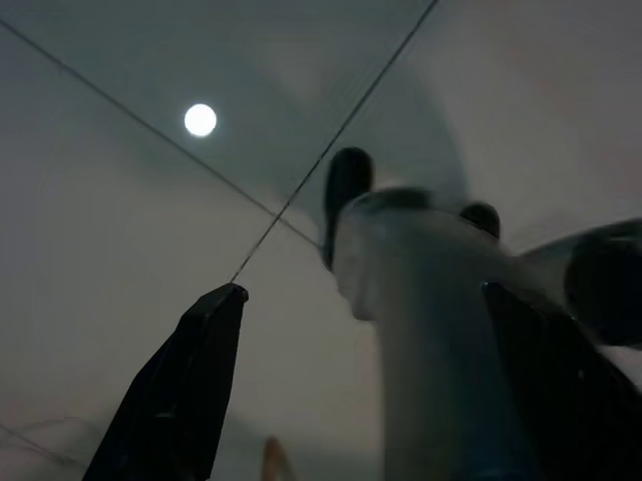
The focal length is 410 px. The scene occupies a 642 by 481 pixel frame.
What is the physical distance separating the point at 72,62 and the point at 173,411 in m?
0.683

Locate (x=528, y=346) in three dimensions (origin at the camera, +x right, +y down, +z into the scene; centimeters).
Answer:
(4.4, 2.3, 8.8)

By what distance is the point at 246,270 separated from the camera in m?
0.649

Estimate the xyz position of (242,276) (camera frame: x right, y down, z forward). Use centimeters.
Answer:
(-13.0, 5.9, 64.9)

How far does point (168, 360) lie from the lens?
76 mm

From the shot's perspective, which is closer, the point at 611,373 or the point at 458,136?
the point at 611,373

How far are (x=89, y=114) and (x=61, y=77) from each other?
63 mm

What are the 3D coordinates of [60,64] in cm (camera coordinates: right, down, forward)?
(-38.1, -25.3, 58.8)

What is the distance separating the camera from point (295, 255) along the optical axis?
64.9 cm

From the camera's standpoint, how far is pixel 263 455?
28.12 inches

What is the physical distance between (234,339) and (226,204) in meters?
0.549

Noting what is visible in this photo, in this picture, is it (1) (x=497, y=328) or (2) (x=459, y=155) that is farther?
(2) (x=459, y=155)

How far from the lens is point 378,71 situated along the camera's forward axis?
0.607 m

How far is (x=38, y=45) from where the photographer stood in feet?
1.937

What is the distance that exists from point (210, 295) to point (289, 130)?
0.547m

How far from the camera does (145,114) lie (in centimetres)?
60.4

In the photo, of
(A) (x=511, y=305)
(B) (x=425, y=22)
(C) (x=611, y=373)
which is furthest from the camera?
(B) (x=425, y=22)

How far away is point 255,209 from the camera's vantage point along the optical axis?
2.091 feet

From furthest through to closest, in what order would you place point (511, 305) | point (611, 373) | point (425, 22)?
point (425, 22) > point (511, 305) > point (611, 373)

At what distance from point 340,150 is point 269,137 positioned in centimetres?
10.9

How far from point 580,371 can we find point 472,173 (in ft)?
1.998

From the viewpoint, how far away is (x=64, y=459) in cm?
70.9

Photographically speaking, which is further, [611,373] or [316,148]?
[316,148]
